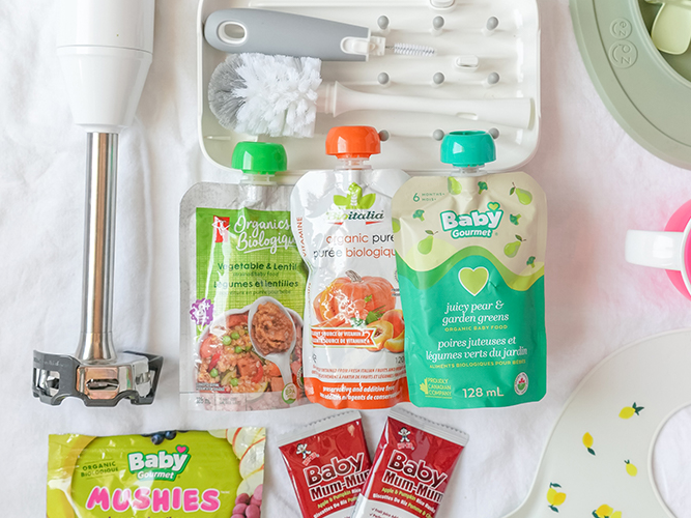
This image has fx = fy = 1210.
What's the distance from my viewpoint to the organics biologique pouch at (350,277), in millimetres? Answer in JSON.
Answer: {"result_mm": 650}
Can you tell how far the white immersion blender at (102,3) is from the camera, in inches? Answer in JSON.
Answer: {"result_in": 25.6}
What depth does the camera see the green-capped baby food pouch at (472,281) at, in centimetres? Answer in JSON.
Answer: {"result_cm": 64.1}
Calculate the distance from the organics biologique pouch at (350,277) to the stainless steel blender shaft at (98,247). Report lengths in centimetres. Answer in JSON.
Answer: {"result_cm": 14.1}
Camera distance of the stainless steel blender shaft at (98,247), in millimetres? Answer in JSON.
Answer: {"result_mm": 664}
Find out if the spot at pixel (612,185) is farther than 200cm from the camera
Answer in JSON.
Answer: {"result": false}
